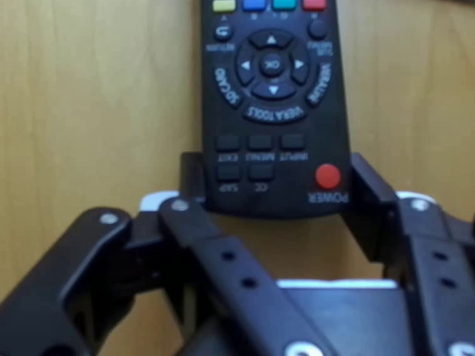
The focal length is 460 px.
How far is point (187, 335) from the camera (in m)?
0.107
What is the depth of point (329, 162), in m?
0.146
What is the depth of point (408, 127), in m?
0.177
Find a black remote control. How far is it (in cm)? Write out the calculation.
Location: (276, 141)
Edge pixels: (202, 63), (340, 60)
Apparent span = sqrt((340 - 202)^2 + (63 - 60)^2) = 138 px
Physical span ≈ 4.6 cm
Depth = focal length * physical span / apparent span = 460 * 4.6 / 138 = 15.3 cm
